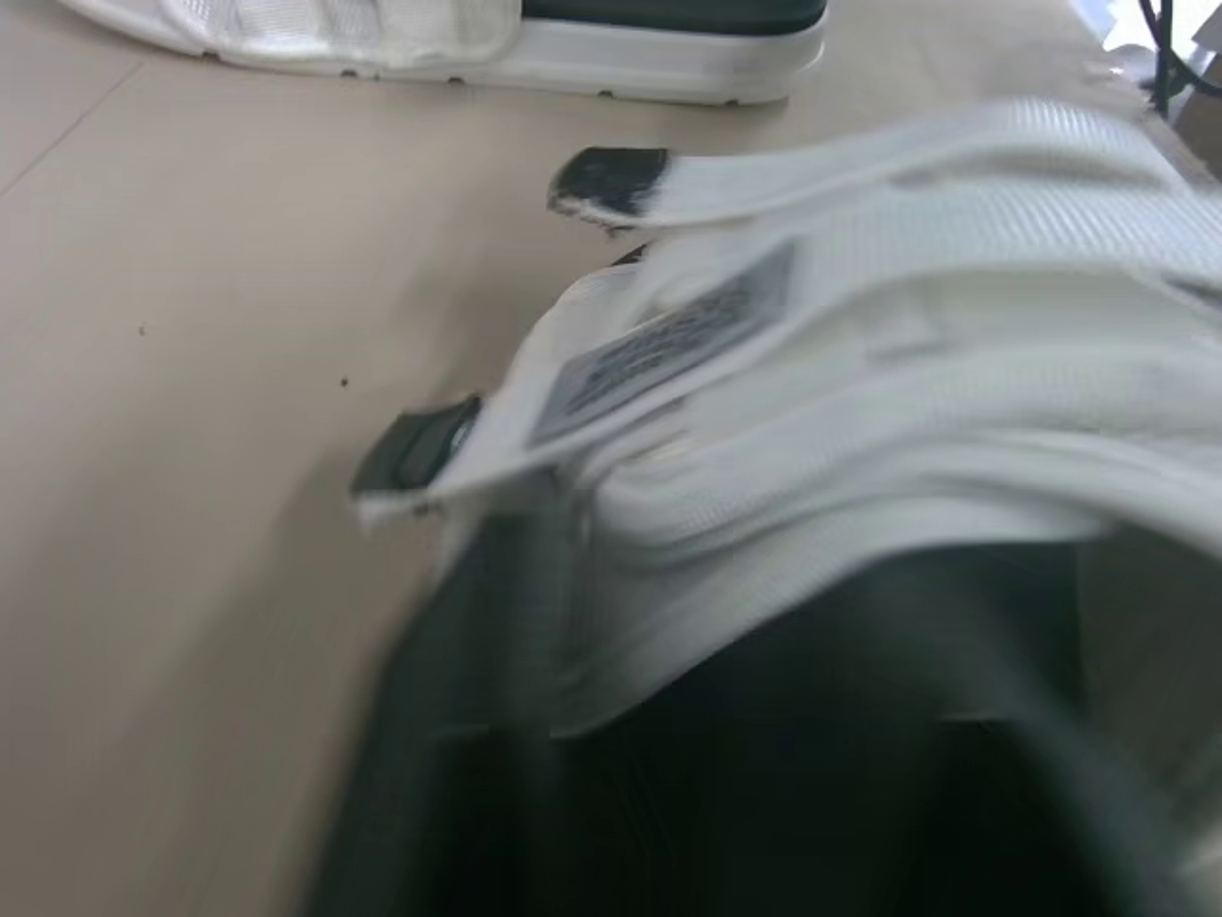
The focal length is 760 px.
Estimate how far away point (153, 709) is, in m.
0.12
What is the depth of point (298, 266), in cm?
19.0
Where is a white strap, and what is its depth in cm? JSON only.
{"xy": [736, 182], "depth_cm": 12.0}
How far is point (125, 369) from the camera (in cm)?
16.1
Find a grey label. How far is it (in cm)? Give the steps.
Position in the image: (600, 381)
Edge pixels: (542, 411), (790, 280)
Size in pixels = sqrt((790 - 542)^2 + (411 - 280)^2) = 280 px
Physical size: about 3.3 cm
Distance = focal length * physical size / size in pixels = 760 * 3.3 / 280 = 9.0 cm
